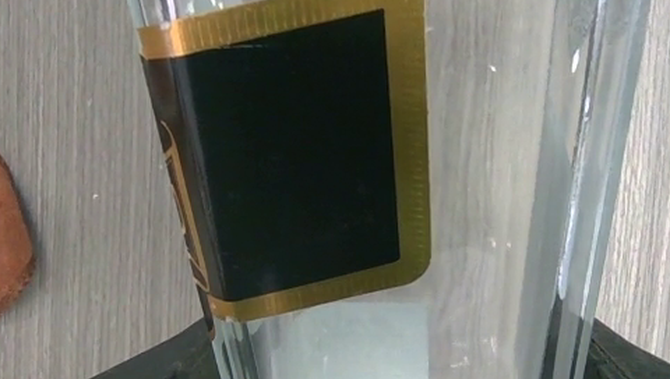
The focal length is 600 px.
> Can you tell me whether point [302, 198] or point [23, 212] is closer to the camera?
Point [302, 198], by the look of it.
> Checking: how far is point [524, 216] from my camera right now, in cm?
Close to 8.1 centimeters.
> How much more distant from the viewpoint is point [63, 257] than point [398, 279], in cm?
Roughly 22.1 centimeters.
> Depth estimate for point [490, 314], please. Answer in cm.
It's about 9.1 centimeters away.
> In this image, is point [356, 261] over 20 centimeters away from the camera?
no
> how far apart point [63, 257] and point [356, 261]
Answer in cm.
~26.1 centimeters
